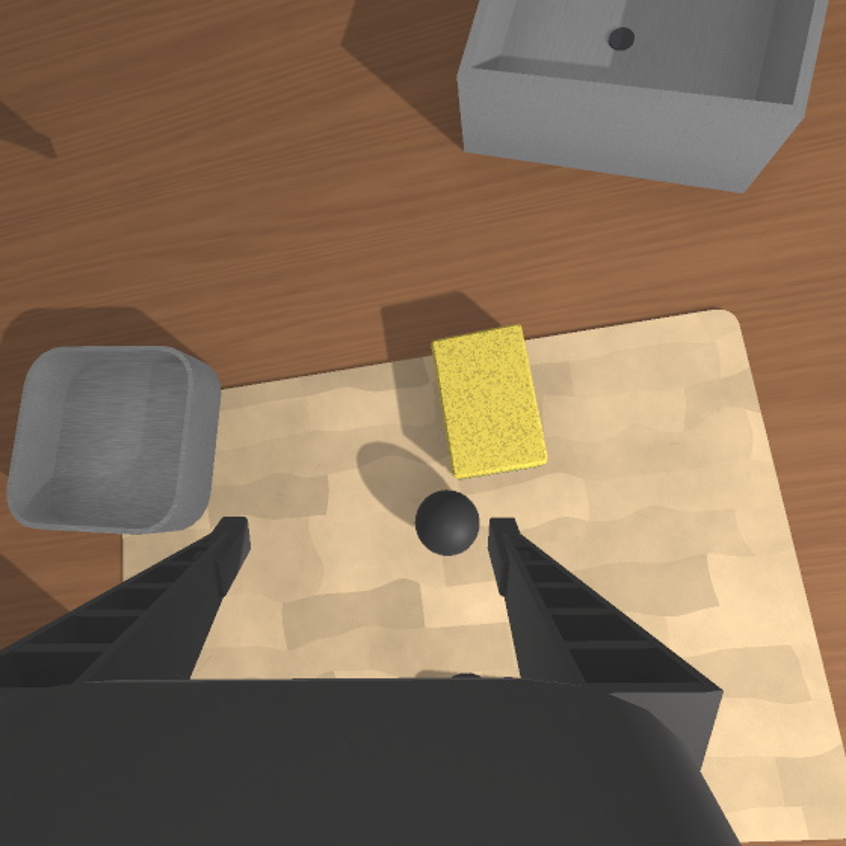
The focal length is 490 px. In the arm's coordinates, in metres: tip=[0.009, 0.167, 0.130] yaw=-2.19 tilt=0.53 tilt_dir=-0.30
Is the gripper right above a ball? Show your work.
Ball: pixel (447, 523)
Spot straight below the gripper: (444, 514)
Offset right in the image ≈ 0.003 m
Offset up in the image ≈ -0.005 m
Image right, in the arm's axes = (cos(yaw), sin(yaw)) = (cos(-2.19), sin(-2.19)) = (-0.580, -0.814)
Image up, in the arm's axes = (-sin(yaw), cos(yaw)) = (0.814, -0.580)
Move = offset right * image right + offset up * image up = 0.003 * (-0.580, -0.814) + (-0.005) * (0.814, -0.580) = (-0.006, 0.000) m
Goal = tip + move = (0.009, 0.167) + (-0.006, 0.000) = (0.003, 0.167) m
Length of the move = sqrt((-0.006)^2 + 0.000^2) = 0.006 m
Lined up (within 0.02 m)? 0.006 < 0.02, so yes
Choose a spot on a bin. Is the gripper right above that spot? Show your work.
Bin: pixel (657, 58)
Spot straight below the gripper: (444, 514)
Offset right in the image ≈ 0.162 m
Offset up in the image ≈ 0.343 m
Image right, in the arm's axes = (cos(yaw), sin(yaw)) = (cos(-2.19), sin(-2.19)) = (-0.580, -0.814)
Image up, in the arm's axes = (-sin(yaw), cos(yaw)) = (0.814, -0.580)
Move = offset right * image right + offset up * image up = 0.162 * (-0.580, -0.814) + 0.343 * (0.814, -0.580) = (0.185, -0.331) m
Goal = tip + move = (0.009, 0.167) + (0.185, -0.331) = (0.194, -0.164) m
Length of the move = sqrt(0.185^2 + (-0.331)^2) = 0.379 m
Lined up (within 0.02 m)? 0.379 >= 0.02, so no
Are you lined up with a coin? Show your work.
Coin: pixel (621, 38)
Spot straight below the gripper: (444, 514)
Offset right in the image ≈ 0.136 m
Offset up in the image ≈ 0.362 m
Image right, in the arm's axes = (cos(yaw), sin(yaw)) = (cos(-2.19), sin(-2.19)) = (-0.580, -0.814)
Image up, in the arm's axes = (-sin(yaw), cos(yaw)) = (0.814, -0.580)
Move = offset right * image right + offset up * image up = 0.136 * (-0.580, -0.814) + 0.362 * (0.814, -0.580) = (0.216, -0.321) m
Goal = tip + move = (0.009, 0.167) + (0.216, -0.321) = (0.225, -0.154) m
Length of the move = sqrt(0.216^2 + (-0.321)^2) = 0.387 m
Lined up (within 0.02 m)? 0.387 >= 0.02, so no
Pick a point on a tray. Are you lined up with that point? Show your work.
Tray: pixel (115, 440)
Spot straight below the gripper: (444, 514)
Offset right in the image ≈ -0.268 m
Offset up in the image ≈ 0.056 m
Image right, in the arm's axes = (cos(yaw), sin(yaw)) = (cos(-2.19), sin(-2.19)) = (-0.580, -0.814)
Image up, in the arm's axes = (-sin(yaw), cos(yaw)) = (0.814, -0.580)
Move = offset right * image right + offset up * image up = -0.268 * (-0.580, -0.814) + 0.056 * (0.814, -0.580) = (0.201, 0.186) m
Goal = tip + move = (0.009, 0.167) + (0.201, 0.186) = (0.210, 0.353) m
Length of the move = sqrt(0.201^2 + 0.186^2) = 0.274 m
Lined up (within 0.02 m)? 0.274 >= 0.02, so no
